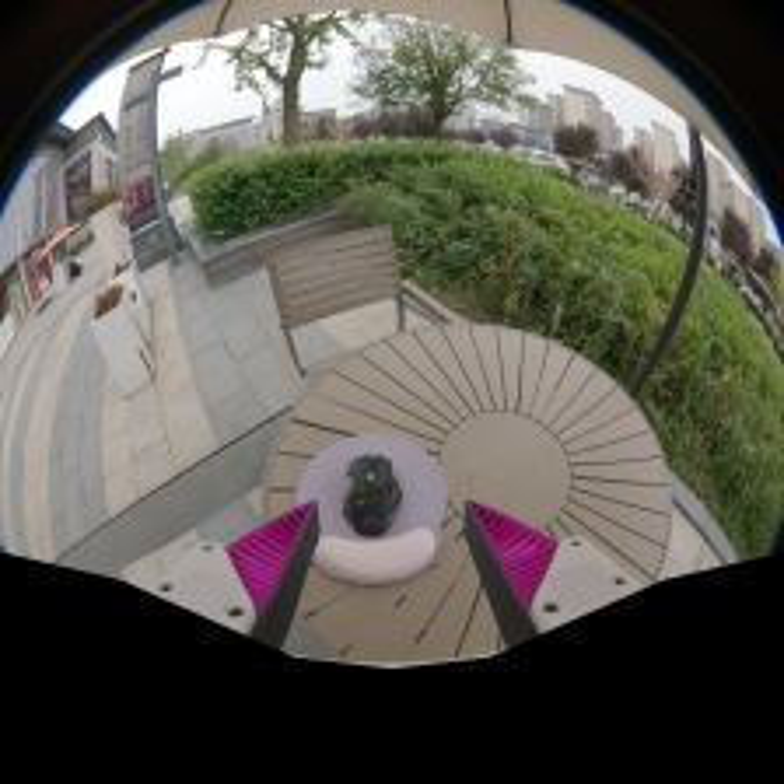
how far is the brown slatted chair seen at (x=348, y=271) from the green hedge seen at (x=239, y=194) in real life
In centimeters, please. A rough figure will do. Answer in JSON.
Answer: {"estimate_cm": 247}
